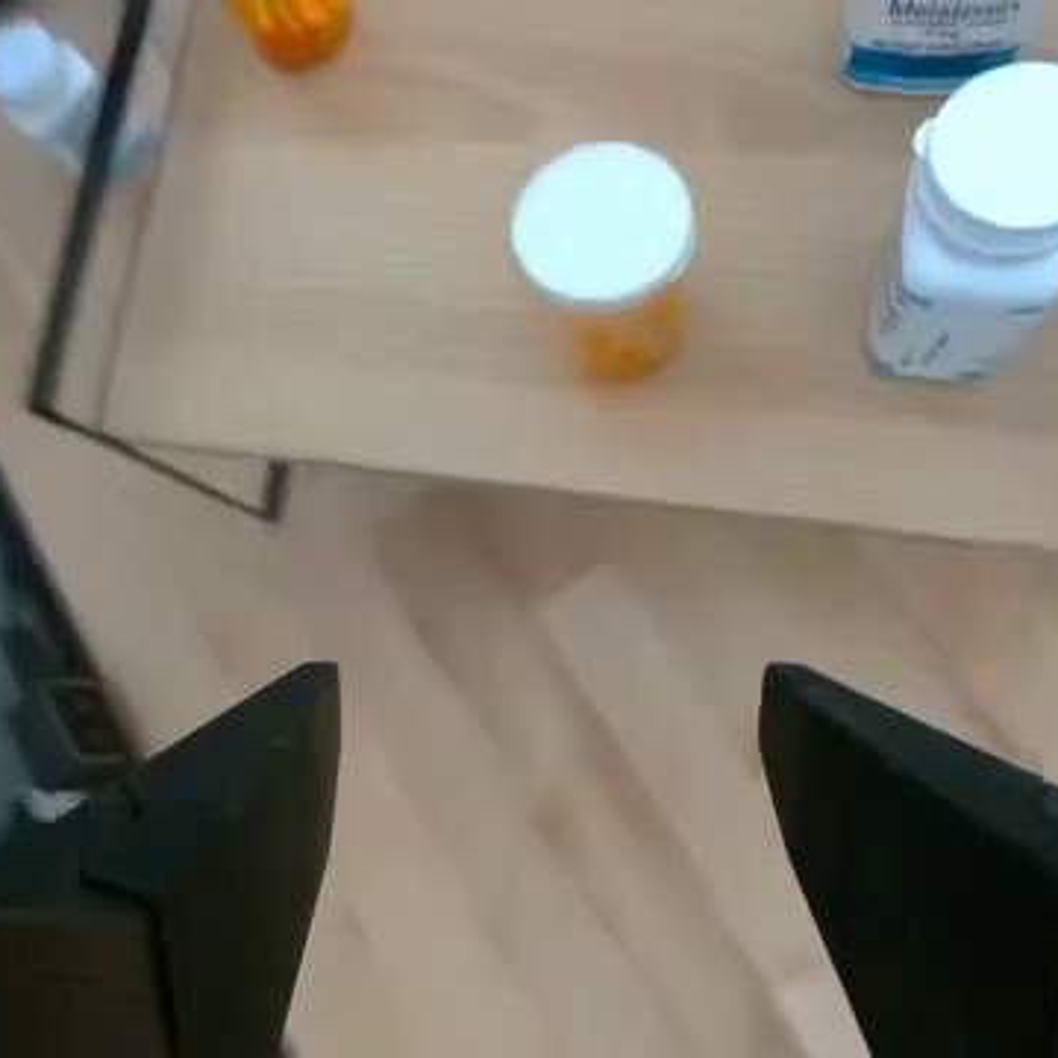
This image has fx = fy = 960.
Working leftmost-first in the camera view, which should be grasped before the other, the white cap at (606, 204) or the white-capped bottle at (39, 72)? The white-capped bottle.
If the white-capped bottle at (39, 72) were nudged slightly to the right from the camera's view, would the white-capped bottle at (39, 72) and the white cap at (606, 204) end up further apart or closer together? Closer together.
